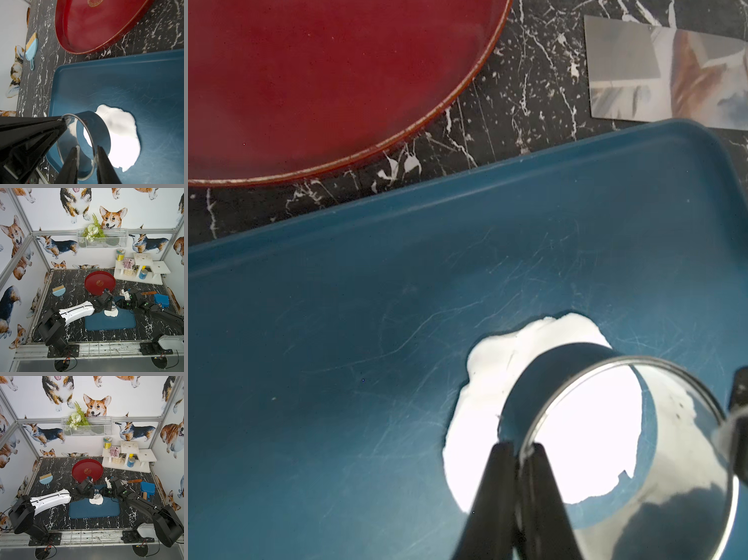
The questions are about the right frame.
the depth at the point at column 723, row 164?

Looking through the camera, the point at column 723, row 164 is about 19.9cm away.

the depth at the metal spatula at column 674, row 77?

Looking through the camera, the metal spatula at column 674, row 77 is about 21.5cm away.

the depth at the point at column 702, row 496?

Looking through the camera, the point at column 702, row 496 is about 10.8cm away.

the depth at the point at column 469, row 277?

Looking through the camera, the point at column 469, row 277 is about 18.9cm away.

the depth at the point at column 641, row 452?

Looking through the camera, the point at column 641, row 452 is about 18.0cm away.

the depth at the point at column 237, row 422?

Looking through the camera, the point at column 237, row 422 is about 17.7cm away.

